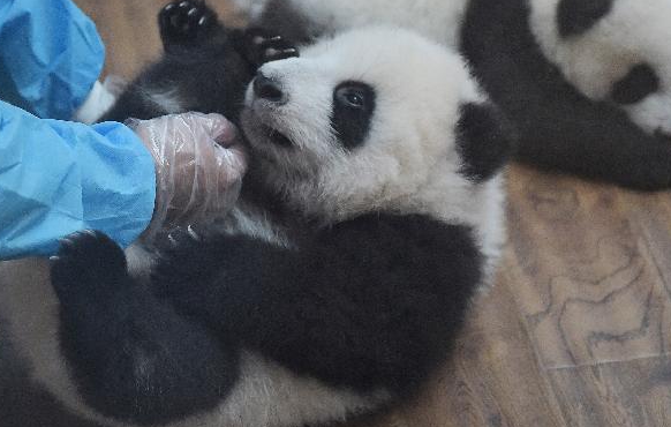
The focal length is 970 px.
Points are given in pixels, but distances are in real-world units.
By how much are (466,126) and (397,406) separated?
631 millimetres

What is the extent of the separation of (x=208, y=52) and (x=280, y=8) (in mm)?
458

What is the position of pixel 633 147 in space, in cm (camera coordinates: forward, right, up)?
(260, 78, 18)

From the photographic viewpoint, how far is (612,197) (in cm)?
261

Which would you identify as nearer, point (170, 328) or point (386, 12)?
point (170, 328)

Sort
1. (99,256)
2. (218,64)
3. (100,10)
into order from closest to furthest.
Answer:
1. (99,256)
2. (218,64)
3. (100,10)

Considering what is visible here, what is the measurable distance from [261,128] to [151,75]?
0.36 meters

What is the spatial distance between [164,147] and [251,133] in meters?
0.23

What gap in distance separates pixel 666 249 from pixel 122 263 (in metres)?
1.42

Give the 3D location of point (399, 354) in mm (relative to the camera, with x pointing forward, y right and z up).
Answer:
(1871, 121, -268)

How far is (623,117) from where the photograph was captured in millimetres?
2670

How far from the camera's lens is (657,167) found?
259 centimetres

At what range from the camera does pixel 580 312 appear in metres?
2.37

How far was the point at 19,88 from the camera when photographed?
2253mm

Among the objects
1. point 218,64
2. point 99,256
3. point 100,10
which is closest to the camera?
point 99,256

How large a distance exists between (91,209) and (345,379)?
579 mm

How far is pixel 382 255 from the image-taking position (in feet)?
6.24

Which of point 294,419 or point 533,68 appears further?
point 533,68

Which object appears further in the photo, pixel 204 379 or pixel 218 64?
pixel 218 64

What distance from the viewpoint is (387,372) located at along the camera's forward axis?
189 centimetres

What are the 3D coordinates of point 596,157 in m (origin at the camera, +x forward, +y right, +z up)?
(2.60, 0.69, 0.15)

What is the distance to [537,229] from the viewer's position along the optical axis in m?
2.52

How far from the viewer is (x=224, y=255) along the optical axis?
1889 mm
